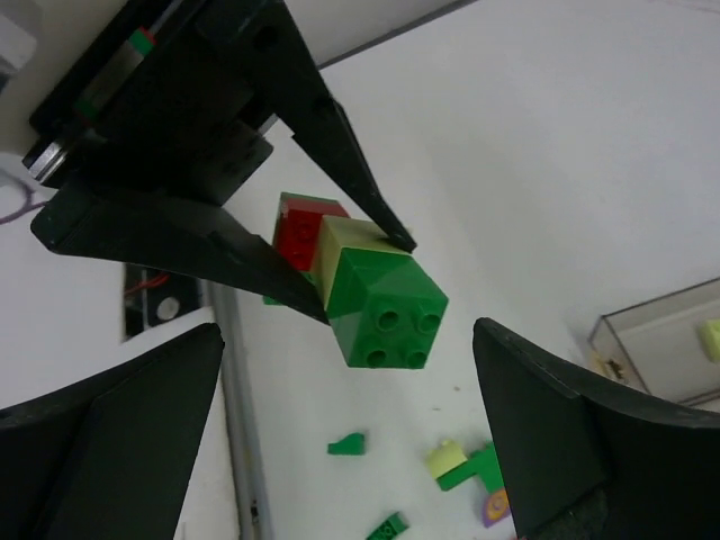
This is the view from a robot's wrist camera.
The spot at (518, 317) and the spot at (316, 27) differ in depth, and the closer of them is the spot at (518, 317).
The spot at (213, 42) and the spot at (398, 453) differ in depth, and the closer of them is the spot at (213, 42).
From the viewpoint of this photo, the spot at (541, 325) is 42.8 cm away.
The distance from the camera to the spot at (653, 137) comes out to 48.4 cm.
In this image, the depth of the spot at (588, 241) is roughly 45.2 cm.
